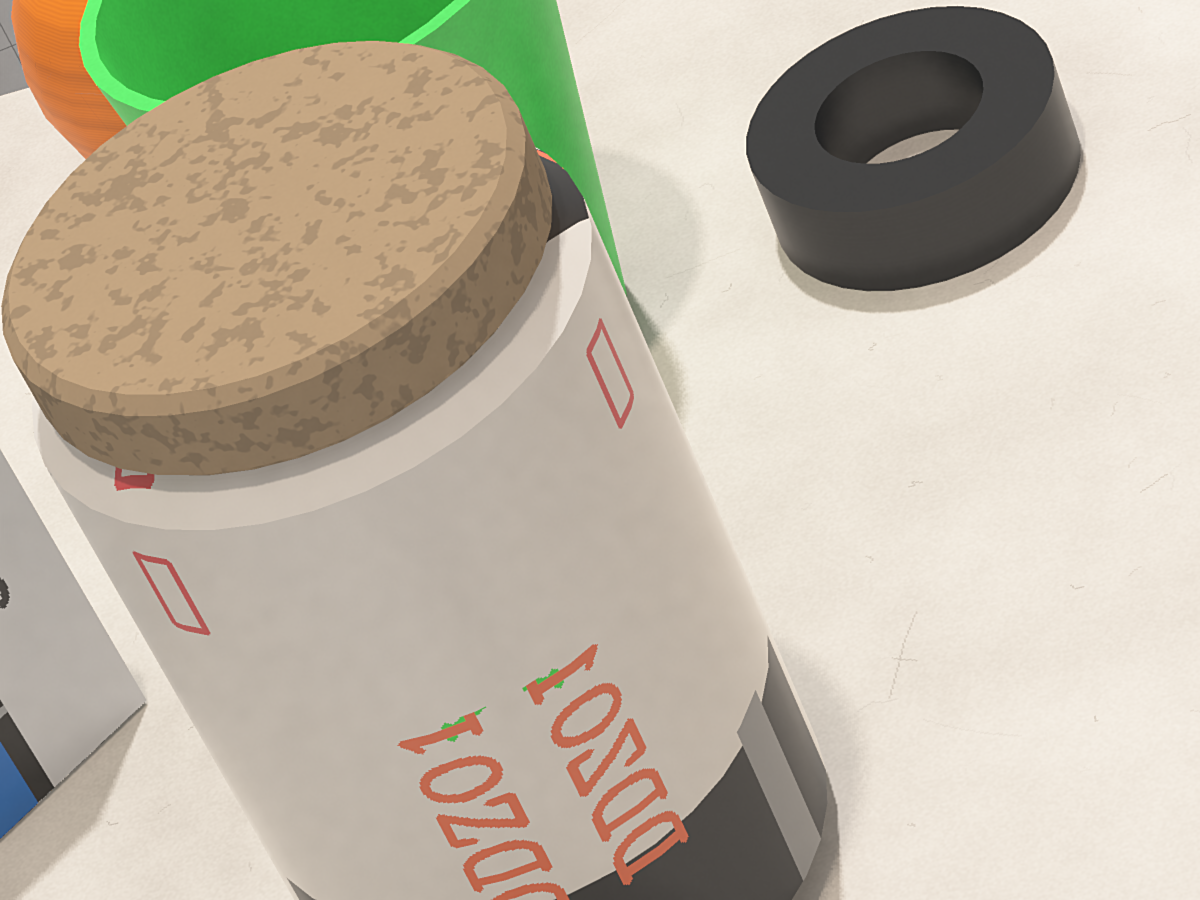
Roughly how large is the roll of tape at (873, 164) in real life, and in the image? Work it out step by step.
Physical span ≈ 5.7 cm
Edge pixels: (765, 205), (1063, 93)
Apparent span = √((1063 − 765)² + (205 − 93)²) = 318 px
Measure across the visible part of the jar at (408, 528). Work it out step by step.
Physical span ≈ 8.3 cm
Edge pixels: (146, 641), (676, 413)
Apparent span = √((676 − 146)² + (641 − 413)²) = 577 px
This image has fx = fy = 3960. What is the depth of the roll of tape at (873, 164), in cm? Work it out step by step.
Depth = focal length × physical span / apparent span = 3960 × 5.7 / 318 = 71.0 cm
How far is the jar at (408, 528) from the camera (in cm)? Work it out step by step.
Depth = focal length × physical span / apparent span = 3960 × 8.3 / 577 = 57.0 cm
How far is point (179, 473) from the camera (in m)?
0.529
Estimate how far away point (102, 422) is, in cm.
52.8
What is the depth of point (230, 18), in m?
0.725
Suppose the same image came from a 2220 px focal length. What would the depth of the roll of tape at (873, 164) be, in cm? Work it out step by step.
Depth = focal length × physical span / apparent span = 2220 × 5.7 / 318 = 39.8 cm
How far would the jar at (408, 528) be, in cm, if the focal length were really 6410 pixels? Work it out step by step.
Depth = focal length × physical span / apparent span = 6410 × 8.3 / 577 = 92.2 cm
